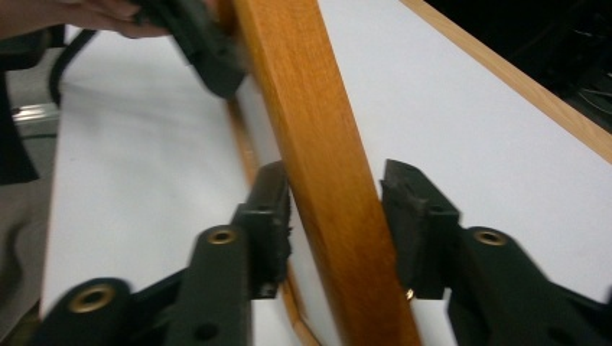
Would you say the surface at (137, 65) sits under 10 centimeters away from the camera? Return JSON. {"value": false}
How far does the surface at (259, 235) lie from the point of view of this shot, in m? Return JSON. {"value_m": 0.075}
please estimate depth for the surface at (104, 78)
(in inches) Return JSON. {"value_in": 13.2}
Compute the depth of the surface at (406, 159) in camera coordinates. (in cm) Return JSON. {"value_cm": 29.9}
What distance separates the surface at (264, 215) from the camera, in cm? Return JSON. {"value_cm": 7.4}
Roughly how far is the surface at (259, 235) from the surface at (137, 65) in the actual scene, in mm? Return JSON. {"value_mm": 360}
